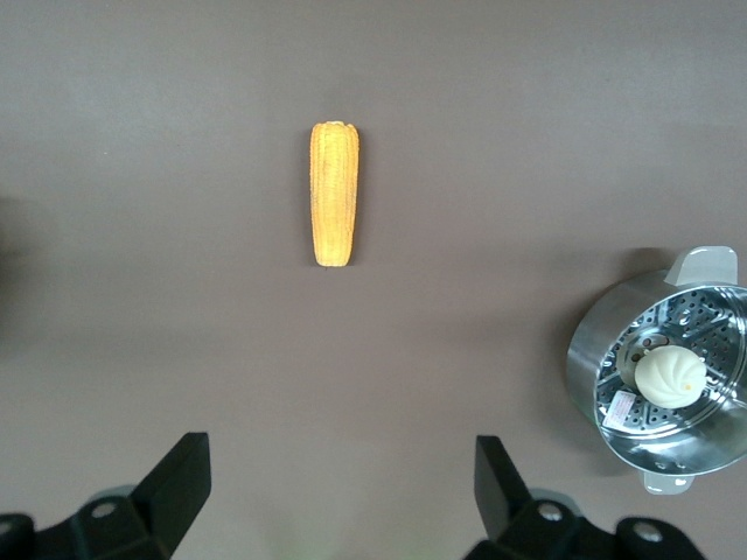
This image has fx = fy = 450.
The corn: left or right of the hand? Left.
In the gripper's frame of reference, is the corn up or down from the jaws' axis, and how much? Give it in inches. 5.3 inches up.
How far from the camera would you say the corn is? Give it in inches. 18.4 inches.
